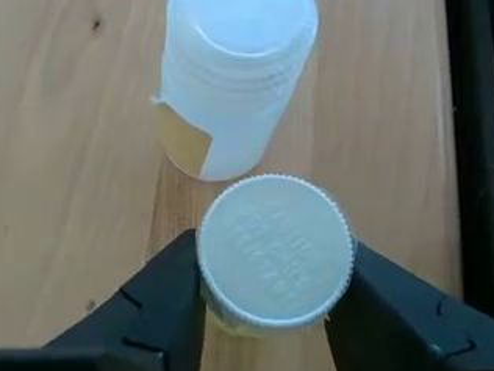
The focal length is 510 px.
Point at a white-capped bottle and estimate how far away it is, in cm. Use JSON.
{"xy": [275, 255], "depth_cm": 8.7}
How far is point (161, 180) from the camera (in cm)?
15.5
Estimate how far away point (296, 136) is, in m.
0.166
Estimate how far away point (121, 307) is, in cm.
7.3
